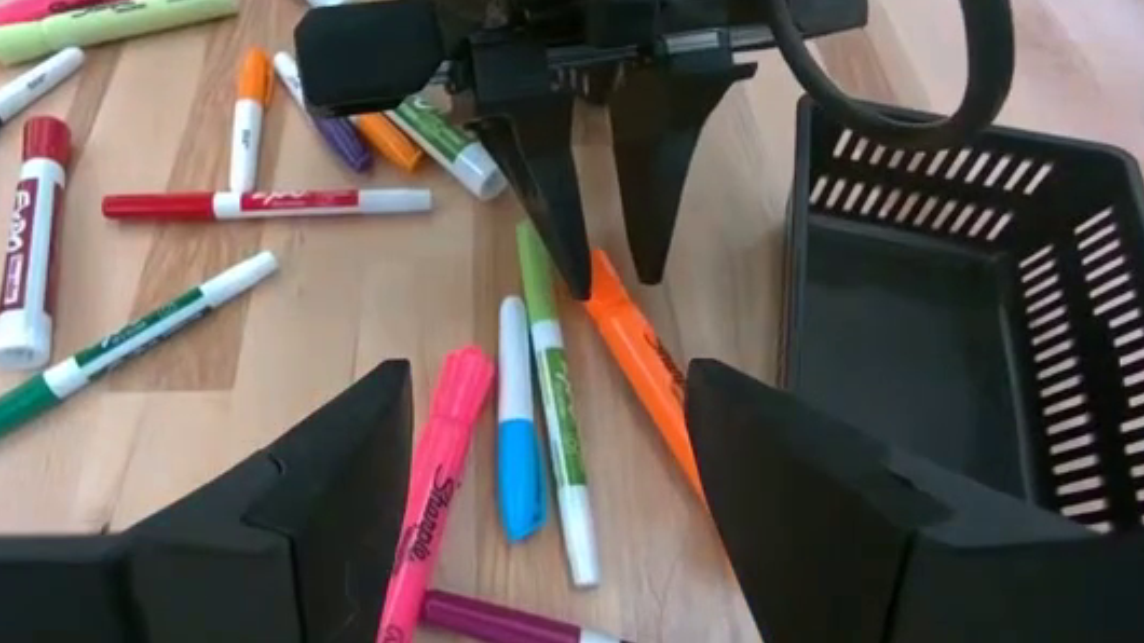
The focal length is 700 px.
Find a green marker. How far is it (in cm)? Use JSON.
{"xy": [46, 389], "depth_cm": 24.4}
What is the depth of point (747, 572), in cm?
8.7
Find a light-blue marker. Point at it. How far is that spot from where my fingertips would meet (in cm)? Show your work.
Where the fingertips would meet: at (552, 384), depth ≈ 10.9 cm
Light-blue marker: at (516, 441), depth ≈ 23.0 cm
Forward = object depth - fingertip depth = 23.0 - 10.9 = 12.1 cm
Right of the fingertips ≈ 0.0 cm
Down from the fingertips ≈ 4.0 cm
Total distance = √(forward² + right² + down²) = √(12.1² + 0.0² + 4.0²) = 12.7 cm
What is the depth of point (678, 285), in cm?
27.6
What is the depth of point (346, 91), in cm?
19.4
